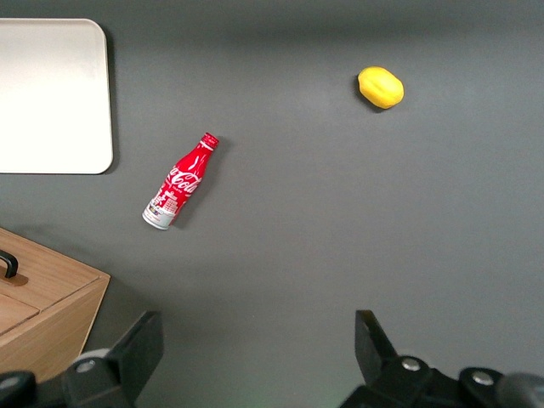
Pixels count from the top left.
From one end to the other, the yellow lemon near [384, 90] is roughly 79 millimetres.
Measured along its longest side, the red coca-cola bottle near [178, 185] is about 186 millimetres.
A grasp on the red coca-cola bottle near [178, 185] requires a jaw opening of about 51 millimetres.
